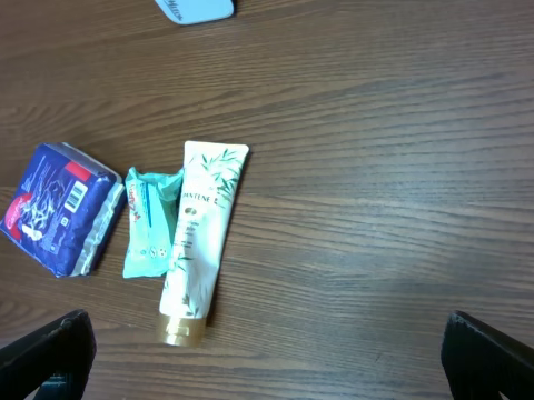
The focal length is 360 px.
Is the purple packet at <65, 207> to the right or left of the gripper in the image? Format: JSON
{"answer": "left"}
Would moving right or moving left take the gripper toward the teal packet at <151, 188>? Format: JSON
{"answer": "left"}
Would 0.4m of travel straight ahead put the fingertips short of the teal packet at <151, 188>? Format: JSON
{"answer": false}
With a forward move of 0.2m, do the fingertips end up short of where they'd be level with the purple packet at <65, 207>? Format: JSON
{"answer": true}
